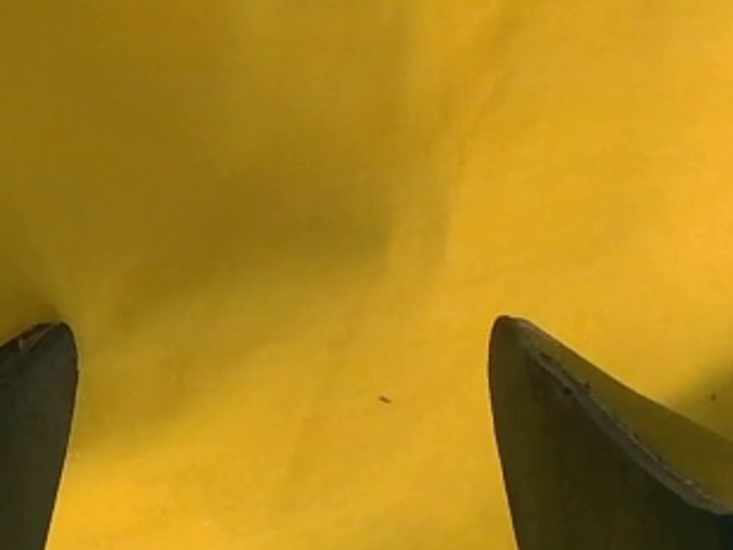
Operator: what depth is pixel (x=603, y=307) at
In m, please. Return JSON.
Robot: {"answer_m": 0.194}
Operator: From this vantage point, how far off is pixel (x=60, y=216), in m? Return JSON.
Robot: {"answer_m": 0.132}
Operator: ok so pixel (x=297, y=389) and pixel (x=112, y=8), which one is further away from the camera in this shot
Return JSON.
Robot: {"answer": "pixel (x=297, y=389)"}
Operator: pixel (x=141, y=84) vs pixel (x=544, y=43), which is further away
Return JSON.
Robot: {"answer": "pixel (x=544, y=43)"}
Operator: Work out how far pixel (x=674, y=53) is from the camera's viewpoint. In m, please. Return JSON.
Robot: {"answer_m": 0.171}
